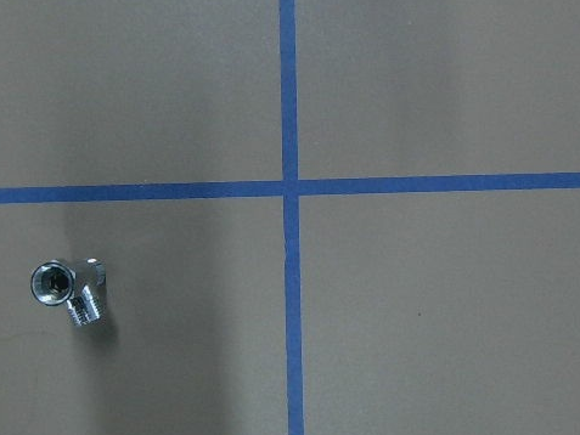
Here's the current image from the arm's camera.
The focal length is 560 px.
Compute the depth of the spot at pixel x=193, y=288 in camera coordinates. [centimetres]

Maybe 36.4cm.

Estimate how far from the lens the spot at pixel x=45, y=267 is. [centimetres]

About 30.9cm from the camera.

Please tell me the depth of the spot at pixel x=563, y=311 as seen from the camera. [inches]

About 14.2in from the camera.

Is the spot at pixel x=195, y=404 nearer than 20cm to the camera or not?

No

